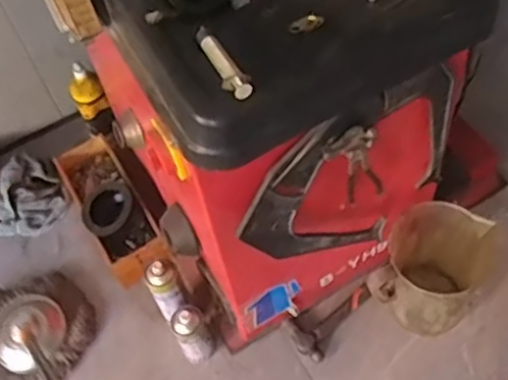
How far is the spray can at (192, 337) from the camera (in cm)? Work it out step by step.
Edge pixels: (180, 308), (206, 360)
Real size ~ 11.5 cm
Apparent size = sqrt((206 - 180)**2 + (360 - 308)**2) = 58 px
Focal length ~ 670 px
Distance from the camera = focal length * real size / apparent size = 670 * 11.5 / 58 = 132.8 cm
